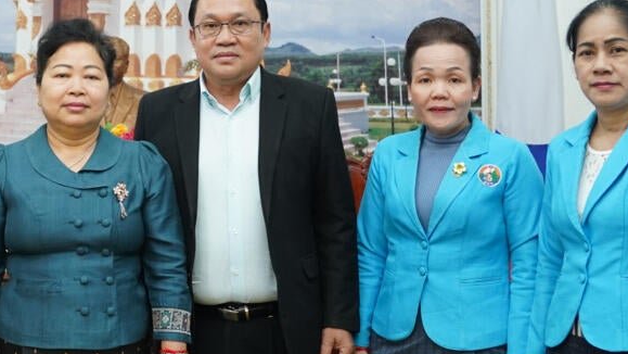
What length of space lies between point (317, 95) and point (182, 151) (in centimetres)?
37

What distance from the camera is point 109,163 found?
211 cm

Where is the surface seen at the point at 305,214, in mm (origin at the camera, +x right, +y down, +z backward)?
(-25, 88, -2350)

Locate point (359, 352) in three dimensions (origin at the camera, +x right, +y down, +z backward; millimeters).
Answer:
(101, 421, -2435)

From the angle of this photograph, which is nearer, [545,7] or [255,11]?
[255,11]

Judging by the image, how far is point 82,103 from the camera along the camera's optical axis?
2069 millimetres

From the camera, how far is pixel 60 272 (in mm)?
2031

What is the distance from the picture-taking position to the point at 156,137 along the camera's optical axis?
2.36 m

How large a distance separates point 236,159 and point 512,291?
693 millimetres

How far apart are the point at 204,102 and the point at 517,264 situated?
821 mm

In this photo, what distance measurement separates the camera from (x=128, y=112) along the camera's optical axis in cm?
399

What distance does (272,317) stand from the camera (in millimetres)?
2311

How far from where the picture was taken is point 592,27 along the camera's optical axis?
2230mm

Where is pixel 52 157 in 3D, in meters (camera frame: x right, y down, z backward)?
(-0.58, -0.04, -2.09)

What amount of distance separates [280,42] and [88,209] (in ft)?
7.27

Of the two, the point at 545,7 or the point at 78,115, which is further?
the point at 545,7

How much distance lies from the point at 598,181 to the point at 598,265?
0.17m

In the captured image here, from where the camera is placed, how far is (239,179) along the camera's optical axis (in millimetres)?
2331

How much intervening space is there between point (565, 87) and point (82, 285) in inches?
114

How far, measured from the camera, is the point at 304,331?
7.52 ft

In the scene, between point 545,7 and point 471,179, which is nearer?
point 471,179
